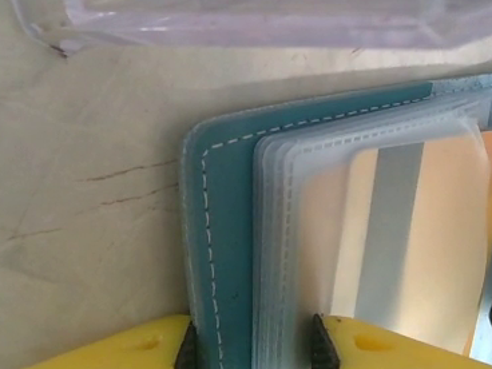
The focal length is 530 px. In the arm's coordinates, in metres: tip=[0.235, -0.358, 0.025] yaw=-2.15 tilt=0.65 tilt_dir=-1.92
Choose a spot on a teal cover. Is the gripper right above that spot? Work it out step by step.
Teal cover: at (227, 210)
Spot straight below the gripper: (257, 343)
Offset right in the picture ≈ -0.005 m
Offset up in the picture ≈ 0.028 m
Picture right, in the arm's axes = (cos(yaw), sin(yaw)) = (cos(-2.15), sin(-2.15)) = (-0.547, -0.837)
Picture up, in the arm's axes = (-sin(yaw), cos(yaw)) = (0.837, -0.547)
Move = offset right * picture right + offset up * picture up = -0.005 * (-0.547, -0.837) + 0.028 * (0.837, -0.547) = (0.026, -0.011) m
Goal = tip + move = (0.235, -0.358) + (0.026, -0.011) = (0.261, -0.369) m
Length of the move = sqrt(0.026^2 + (-0.011)^2) = 0.028 m
Lined up (within 0.02 m)? 0.028 >= 0.02, so no
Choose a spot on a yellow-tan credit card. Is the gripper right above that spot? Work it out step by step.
Yellow-tan credit card: at (435, 223)
Spot straight below the gripper: (257, 343)
Offset right in the picture ≈ 0.041 m
Offset up in the picture ≈ 0.014 m
Picture right, in the arm's axes = (cos(yaw), sin(yaw)) = (cos(-2.15), sin(-2.15)) = (-0.547, -0.837)
Picture up, in the arm's axes = (-sin(yaw), cos(yaw)) = (0.837, -0.547)
Move = offset right * picture right + offset up * picture up = 0.041 * (-0.547, -0.837) + 0.014 * (0.837, -0.547) = (-0.011, -0.042) m
Goal = tip + move = (0.235, -0.358) + (-0.011, -0.042) = (0.224, -0.400) m
Length of the move = sqrt((-0.011)^2 + (-0.042)^2) = 0.043 m
Lined up (within 0.02 m)? 0.043 >= 0.02, so no
